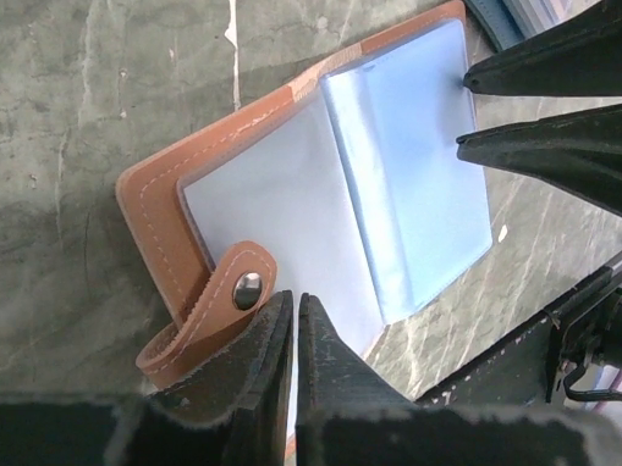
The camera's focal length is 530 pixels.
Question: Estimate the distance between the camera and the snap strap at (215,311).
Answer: Judging by eye, the snap strap at (215,311) is 11.9 centimetres from the camera.

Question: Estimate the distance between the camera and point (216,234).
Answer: Judging by eye, point (216,234) is 13.2 centimetres from the camera.

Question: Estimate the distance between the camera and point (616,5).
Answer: Judging by eye, point (616,5) is 14.5 centimetres from the camera.

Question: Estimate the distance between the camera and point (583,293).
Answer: Judging by eye, point (583,293) is 40.9 centimetres from the camera.

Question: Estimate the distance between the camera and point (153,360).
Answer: Judging by eye, point (153,360) is 11.4 centimetres from the camera.

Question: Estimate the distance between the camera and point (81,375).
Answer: Judging by eye, point (81,375) is 13.7 centimetres from the camera.

